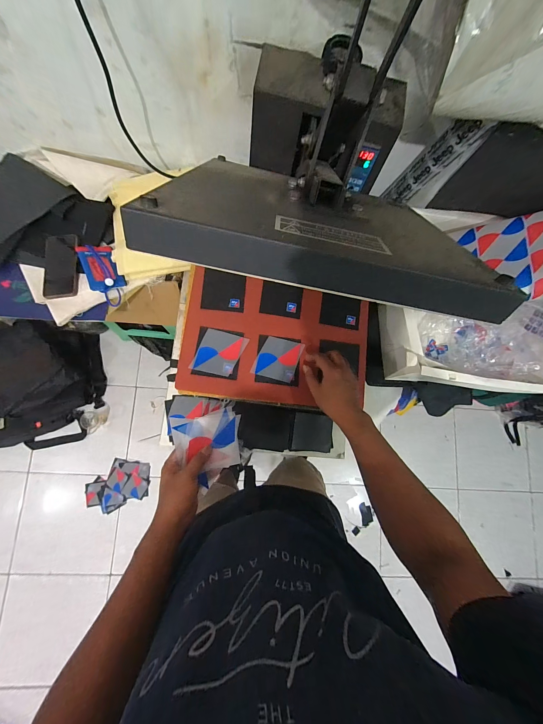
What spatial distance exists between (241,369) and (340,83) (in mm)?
423

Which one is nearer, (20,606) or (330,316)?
(330,316)

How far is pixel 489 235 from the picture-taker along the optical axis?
1.911 ft

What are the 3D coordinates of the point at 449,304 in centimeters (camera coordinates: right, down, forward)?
(17.6, -5.7, 26.0)

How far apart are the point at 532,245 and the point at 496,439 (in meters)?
1.212

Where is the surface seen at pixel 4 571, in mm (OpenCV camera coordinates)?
(-1095, 859, 1073)

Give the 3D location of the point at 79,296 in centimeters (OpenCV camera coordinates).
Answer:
(-47.3, -16.3, 64.7)

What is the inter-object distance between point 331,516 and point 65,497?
1.218m

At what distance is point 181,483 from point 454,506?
58.17 inches

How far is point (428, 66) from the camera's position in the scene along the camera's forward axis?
0.417 m

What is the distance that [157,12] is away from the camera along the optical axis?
0.431m

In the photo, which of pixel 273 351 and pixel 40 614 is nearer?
pixel 273 351

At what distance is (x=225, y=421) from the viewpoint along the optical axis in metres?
0.484

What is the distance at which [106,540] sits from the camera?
1116mm

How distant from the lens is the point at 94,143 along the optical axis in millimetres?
633

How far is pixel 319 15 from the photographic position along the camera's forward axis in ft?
1.363

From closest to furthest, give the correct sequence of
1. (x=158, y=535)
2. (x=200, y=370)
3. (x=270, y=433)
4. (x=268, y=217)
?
(x=268, y=217) → (x=158, y=535) → (x=200, y=370) → (x=270, y=433)

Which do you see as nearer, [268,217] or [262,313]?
[268,217]

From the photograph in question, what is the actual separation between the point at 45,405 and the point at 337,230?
4.440 ft

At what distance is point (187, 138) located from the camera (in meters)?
0.626

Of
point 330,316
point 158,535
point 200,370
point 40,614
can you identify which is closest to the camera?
point 158,535

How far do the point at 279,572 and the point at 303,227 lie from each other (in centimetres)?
35.9

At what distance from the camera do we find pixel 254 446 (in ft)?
2.123
